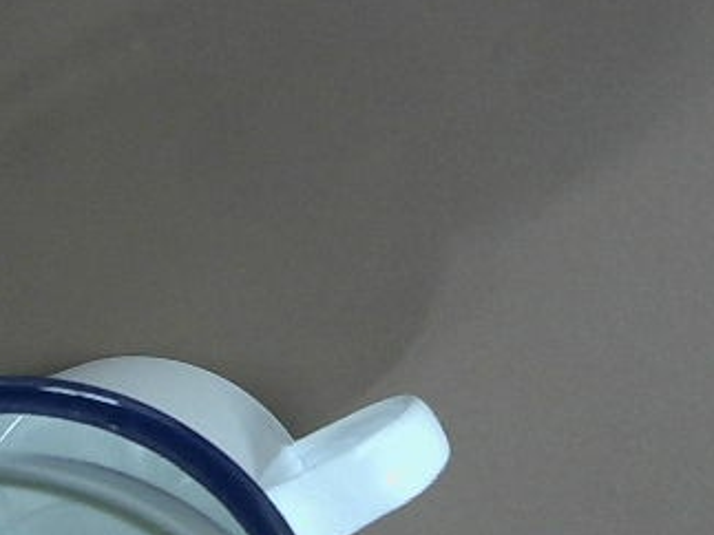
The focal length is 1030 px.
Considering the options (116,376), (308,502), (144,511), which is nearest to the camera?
(144,511)

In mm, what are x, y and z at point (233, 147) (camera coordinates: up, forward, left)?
(31, 261, 32)

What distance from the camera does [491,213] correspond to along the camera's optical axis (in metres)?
0.26

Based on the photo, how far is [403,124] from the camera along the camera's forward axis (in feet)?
0.85

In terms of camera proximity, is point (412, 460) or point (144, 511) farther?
point (412, 460)

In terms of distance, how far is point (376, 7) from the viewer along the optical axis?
26.0 centimetres

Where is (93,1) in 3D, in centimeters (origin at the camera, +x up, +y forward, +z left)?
(6.9, 26.1, 6.8)

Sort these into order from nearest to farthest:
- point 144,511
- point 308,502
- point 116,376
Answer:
point 144,511
point 308,502
point 116,376

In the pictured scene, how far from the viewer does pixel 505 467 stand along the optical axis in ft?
0.86

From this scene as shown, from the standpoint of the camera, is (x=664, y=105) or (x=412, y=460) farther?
(x=664, y=105)

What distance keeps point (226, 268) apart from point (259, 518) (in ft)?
0.34

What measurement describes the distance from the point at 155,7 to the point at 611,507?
0.17 meters

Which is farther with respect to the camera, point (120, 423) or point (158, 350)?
point (158, 350)

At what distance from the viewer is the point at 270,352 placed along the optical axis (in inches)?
10.33

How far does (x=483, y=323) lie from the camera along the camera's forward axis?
261 mm

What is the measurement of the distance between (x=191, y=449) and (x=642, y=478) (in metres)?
0.14

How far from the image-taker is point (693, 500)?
0.856ft

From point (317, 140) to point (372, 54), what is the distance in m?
0.03

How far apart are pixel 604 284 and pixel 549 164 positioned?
33mm

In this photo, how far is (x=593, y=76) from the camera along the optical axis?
0.26m

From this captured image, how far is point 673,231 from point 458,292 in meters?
0.05

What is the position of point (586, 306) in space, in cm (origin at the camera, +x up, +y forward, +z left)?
(-1.0, 26.0, -5.7)

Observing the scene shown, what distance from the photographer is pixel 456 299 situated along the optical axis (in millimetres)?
261
